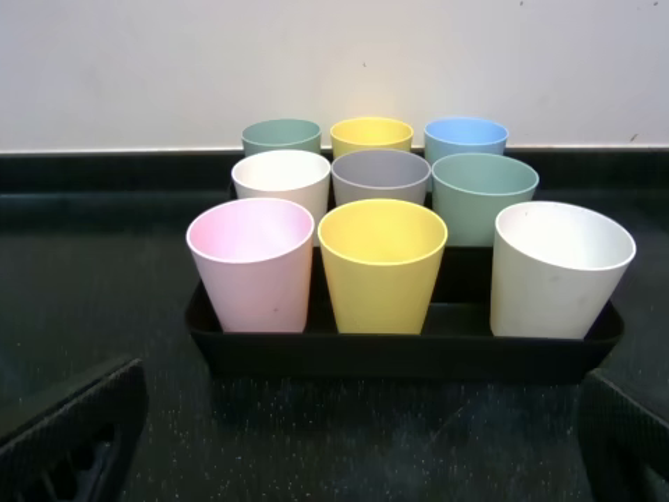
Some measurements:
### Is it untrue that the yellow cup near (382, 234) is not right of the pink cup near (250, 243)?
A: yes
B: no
A: yes

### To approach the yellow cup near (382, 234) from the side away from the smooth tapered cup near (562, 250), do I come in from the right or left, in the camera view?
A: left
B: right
A: left

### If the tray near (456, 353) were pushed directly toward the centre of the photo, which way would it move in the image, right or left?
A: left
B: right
A: left

